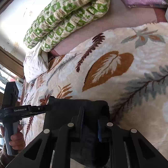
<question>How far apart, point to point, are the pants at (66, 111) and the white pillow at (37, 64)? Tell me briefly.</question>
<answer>Best guess: 0.480 m.</answer>
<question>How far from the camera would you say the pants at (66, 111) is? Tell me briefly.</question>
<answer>0.166 m.</answer>
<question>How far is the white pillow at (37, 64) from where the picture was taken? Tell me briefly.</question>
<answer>The white pillow at (37, 64) sits about 0.484 m away.</answer>
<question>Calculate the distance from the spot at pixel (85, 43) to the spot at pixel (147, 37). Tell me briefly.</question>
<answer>Somewhere around 0.283 m.</answer>
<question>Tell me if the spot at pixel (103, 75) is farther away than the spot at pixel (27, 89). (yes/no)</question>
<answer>No.</answer>
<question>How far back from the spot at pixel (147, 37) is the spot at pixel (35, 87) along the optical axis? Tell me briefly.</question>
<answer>That's about 0.378 m.</answer>
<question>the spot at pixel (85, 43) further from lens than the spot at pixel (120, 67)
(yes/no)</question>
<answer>Yes.</answer>
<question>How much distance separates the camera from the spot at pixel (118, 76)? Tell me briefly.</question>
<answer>0.175 m or so.</answer>
